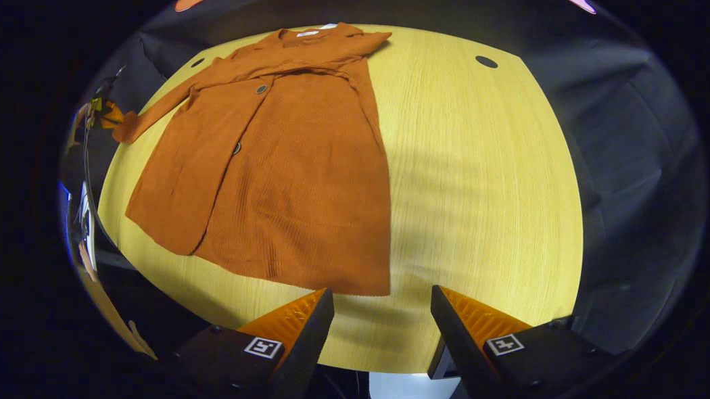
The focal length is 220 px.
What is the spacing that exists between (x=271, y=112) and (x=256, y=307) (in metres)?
0.287

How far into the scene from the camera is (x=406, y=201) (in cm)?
23.0

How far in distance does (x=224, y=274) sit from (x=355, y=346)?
0.554ft

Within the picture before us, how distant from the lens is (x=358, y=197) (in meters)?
0.230

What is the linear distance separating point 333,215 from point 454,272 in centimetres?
14.3

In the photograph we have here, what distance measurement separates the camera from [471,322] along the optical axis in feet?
0.279

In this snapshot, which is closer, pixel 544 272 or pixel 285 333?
pixel 285 333

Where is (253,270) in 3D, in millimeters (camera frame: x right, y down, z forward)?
(-108, 83, 201)

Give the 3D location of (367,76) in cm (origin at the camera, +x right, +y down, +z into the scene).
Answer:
(1.4, -22.8, 30.3)

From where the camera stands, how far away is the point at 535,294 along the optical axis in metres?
0.173

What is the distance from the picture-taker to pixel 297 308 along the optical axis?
0.117 m

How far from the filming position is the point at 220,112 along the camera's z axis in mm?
295

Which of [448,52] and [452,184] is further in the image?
[448,52]

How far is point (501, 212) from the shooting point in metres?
0.216

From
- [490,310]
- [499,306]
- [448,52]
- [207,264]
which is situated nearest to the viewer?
[490,310]

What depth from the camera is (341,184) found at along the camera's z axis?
0.775ft

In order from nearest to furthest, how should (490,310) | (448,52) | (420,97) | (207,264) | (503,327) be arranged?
(503,327) < (490,310) < (207,264) < (420,97) < (448,52)

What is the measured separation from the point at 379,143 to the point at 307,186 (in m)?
0.104

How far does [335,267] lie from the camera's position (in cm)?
20.2

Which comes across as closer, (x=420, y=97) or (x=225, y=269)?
(x=225, y=269)

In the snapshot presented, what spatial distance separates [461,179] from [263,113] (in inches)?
11.51

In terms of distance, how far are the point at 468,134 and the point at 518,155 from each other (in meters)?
0.086

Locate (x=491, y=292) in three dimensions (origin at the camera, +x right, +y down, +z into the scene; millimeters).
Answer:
(145, 117, 184)
